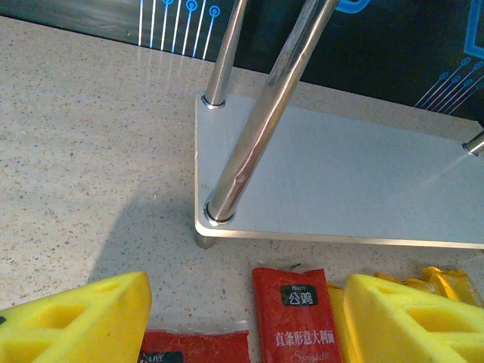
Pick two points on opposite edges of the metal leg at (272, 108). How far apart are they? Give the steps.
True size ≈ 1.8 cm
Endpoints: (256, 100), (282, 113)
Size in the image = √((282 - 256)² + (113 - 100)²) = 29 px
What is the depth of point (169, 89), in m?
0.46
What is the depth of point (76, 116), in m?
0.37
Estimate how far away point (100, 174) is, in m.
0.34
